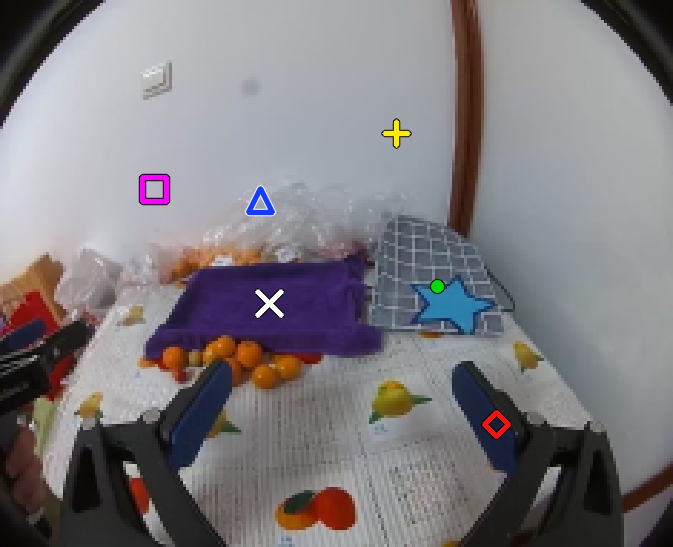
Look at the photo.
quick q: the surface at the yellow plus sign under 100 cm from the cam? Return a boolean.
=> true
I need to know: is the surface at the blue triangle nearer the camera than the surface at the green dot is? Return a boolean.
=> false
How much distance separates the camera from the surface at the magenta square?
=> 53.4 cm
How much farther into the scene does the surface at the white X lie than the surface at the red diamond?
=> 41.3 cm
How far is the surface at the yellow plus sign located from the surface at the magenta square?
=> 66.6 cm
